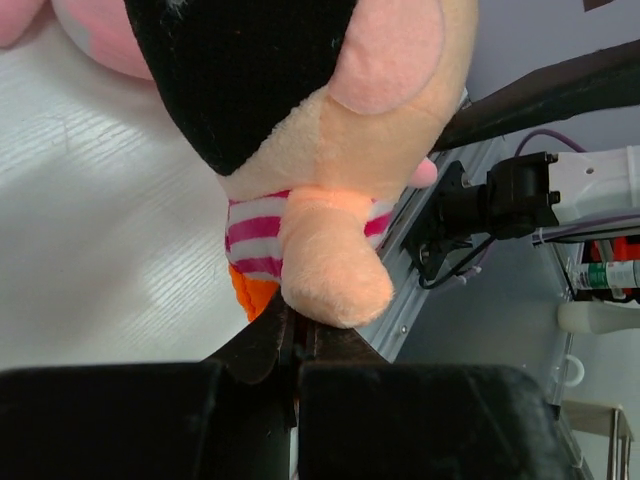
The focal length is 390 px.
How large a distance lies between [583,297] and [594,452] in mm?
449

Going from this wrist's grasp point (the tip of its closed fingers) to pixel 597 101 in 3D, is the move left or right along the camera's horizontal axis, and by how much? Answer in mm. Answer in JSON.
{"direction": "right", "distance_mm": 79}

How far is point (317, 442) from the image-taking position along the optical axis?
3.0 centimetres

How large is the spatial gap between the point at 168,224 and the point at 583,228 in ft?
2.400

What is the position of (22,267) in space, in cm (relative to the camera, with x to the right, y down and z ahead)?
(-16.6, 1.2, 21.5)

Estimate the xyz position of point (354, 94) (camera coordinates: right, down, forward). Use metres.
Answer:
(0.007, -0.033, 0.086)

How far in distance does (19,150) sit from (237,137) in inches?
7.66

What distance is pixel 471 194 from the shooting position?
48.9cm

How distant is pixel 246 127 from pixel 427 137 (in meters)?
0.045

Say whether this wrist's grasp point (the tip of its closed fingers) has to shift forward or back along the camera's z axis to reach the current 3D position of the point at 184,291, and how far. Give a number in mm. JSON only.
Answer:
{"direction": "forward", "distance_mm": 129}

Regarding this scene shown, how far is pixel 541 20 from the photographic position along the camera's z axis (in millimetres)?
591

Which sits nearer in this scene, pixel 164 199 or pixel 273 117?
pixel 273 117

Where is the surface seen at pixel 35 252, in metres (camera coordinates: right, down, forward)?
(-0.163, 0.004, 0.219)

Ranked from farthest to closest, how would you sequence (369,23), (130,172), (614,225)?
(614,225) → (130,172) → (369,23)

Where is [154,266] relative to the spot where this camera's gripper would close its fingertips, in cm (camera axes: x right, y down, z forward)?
(-10.9, -0.2, 11.6)

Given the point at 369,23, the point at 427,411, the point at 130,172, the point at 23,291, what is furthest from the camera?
the point at 130,172

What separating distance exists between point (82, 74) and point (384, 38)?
0.244 meters

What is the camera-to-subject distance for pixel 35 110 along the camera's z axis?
0.742ft

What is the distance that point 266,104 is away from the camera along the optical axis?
0.089 m

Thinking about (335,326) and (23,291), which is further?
(23,291)

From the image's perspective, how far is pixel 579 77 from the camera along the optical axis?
0.334ft

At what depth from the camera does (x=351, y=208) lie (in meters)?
0.108

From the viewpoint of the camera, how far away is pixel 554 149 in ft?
2.283

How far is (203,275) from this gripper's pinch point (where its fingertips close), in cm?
16.3

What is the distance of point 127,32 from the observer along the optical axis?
8.57 inches

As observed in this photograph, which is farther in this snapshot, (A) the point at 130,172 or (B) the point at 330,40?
(A) the point at 130,172

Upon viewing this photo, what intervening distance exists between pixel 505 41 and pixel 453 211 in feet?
1.118
